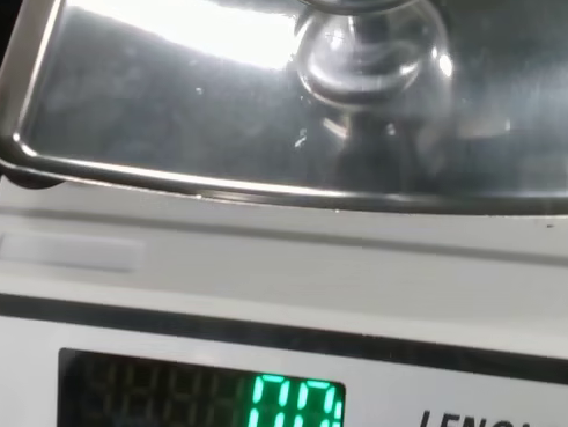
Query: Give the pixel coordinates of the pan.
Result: column 150, row 54
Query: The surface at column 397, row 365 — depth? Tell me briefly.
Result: Somewhere near 6.6 inches.
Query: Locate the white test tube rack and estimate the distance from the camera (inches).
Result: I don't see a white test tube rack.
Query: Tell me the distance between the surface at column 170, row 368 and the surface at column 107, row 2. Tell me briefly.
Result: Just about 4.0 inches.
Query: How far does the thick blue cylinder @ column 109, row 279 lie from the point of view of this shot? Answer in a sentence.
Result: I don't see a thick blue cylinder.
